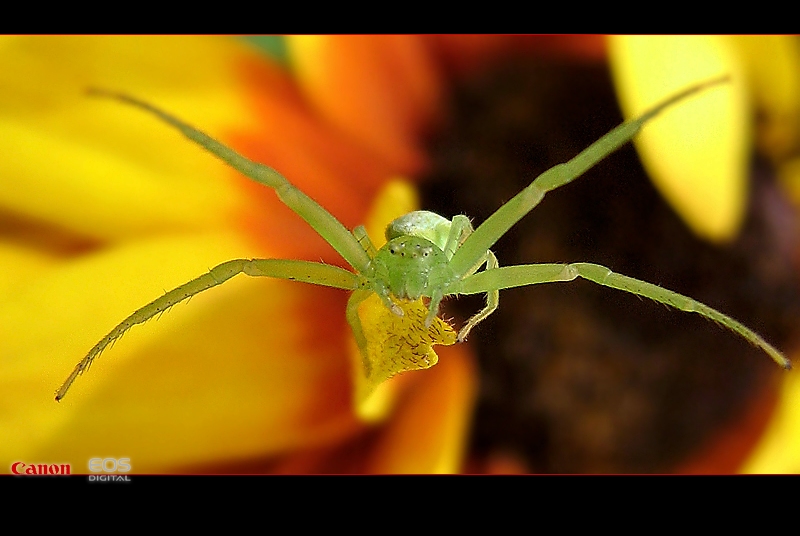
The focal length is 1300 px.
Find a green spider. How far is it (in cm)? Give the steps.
Location: (421, 247)
Opposite edges: (76, 367), (761, 337)
Span in the image = √((761 - 76)² + (367 - 337)²) = 686 px
True span ≈ 1.8 cm
Depth = focal length · true span / span in the image = 1300 · 1.8 / 686 = 3.4 cm
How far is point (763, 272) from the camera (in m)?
0.040
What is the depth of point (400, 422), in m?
0.039
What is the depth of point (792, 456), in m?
0.038
